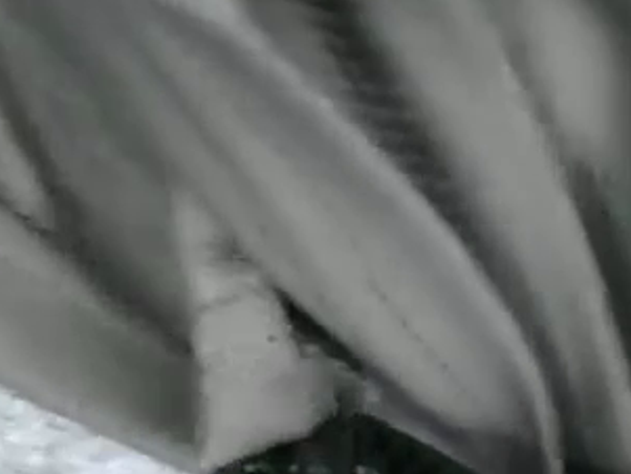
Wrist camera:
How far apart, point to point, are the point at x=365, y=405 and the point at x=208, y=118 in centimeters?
4.4
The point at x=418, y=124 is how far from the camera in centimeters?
11.9
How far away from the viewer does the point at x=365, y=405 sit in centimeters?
13.0
